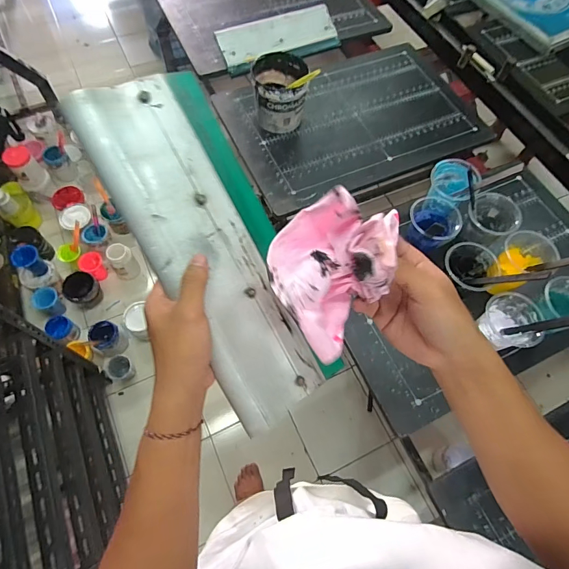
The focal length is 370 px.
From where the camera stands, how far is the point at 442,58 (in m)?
1.029

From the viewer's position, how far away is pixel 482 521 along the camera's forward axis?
52.6cm

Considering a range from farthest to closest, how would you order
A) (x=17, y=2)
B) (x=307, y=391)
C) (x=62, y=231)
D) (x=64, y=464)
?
(x=17, y=2)
(x=62, y=231)
(x=64, y=464)
(x=307, y=391)

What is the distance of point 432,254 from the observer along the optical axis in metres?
0.718

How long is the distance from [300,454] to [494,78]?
4.149 feet

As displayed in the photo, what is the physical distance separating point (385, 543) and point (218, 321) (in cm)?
28.2

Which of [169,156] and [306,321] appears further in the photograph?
[169,156]

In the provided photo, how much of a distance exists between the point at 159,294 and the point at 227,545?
38.8 centimetres

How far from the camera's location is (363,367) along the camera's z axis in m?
0.628

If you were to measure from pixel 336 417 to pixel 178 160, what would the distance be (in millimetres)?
1198

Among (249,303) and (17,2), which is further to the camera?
(17,2)

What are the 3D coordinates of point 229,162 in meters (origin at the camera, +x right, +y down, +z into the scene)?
(-0.056, -0.123, 0.372)

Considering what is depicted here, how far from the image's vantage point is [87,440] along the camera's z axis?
101.8 centimetres

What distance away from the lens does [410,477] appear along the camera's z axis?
48.14 inches

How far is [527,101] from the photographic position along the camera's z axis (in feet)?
2.884

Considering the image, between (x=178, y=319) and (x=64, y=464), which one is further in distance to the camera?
(x=64, y=464)

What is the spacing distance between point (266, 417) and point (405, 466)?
3.615ft

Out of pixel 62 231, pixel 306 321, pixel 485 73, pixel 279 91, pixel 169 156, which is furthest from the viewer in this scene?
pixel 62 231

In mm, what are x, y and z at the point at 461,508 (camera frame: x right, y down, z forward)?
(262, 331, 538)

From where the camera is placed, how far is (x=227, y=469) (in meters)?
1.240

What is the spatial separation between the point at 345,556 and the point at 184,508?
16.8cm

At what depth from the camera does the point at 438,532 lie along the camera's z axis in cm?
37.0

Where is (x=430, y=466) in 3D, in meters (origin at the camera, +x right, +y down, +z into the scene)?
(0.471, 0.589, 1.177)
